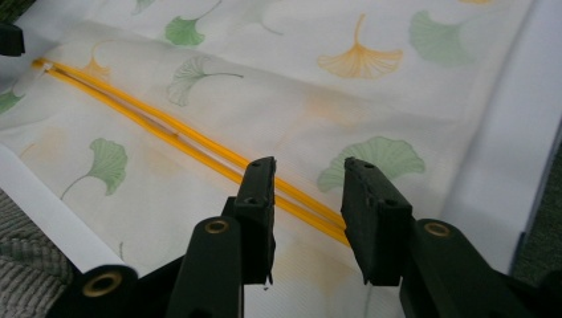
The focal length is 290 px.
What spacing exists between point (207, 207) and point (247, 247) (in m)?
0.112

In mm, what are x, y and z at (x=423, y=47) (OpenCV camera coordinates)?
(92, -72, 185)

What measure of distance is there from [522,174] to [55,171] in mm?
324

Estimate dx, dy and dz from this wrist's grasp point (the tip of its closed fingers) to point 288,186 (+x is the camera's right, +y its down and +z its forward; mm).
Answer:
(-4, 10, 58)

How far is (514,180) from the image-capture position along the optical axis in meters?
0.139

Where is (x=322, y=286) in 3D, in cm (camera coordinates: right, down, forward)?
(2.1, 6.4, 14.3)

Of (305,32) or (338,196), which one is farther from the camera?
(305,32)

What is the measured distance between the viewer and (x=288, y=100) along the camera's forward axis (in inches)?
7.82

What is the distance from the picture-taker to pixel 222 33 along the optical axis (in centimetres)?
25.1

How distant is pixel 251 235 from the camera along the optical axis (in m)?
0.075

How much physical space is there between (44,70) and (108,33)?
0.081 meters

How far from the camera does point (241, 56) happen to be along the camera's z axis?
0.758ft

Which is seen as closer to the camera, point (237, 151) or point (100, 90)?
point (237, 151)

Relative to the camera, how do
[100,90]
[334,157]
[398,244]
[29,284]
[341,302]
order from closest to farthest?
[398,244], [341,302], [334,157], [29,284], [100,90]

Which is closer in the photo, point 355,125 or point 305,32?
point 355,125

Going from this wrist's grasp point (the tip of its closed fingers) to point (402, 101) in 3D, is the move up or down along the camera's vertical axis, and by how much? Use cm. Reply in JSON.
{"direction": "up", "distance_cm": 4.1}

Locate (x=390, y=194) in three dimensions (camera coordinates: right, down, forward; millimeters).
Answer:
(30, 10, 78)

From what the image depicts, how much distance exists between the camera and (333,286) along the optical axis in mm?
141

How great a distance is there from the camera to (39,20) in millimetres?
373

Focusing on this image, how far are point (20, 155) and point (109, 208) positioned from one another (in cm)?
13.6

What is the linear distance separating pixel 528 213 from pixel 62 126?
0.344 meters

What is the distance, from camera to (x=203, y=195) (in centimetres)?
18.5

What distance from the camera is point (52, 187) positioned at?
0.767ft

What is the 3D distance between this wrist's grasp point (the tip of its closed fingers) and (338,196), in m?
0.055

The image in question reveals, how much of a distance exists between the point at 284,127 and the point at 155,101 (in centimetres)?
11.9

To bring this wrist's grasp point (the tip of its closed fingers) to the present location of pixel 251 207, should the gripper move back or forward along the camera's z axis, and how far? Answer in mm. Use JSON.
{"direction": "back", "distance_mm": 38}

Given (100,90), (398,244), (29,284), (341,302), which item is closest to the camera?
(398,244)
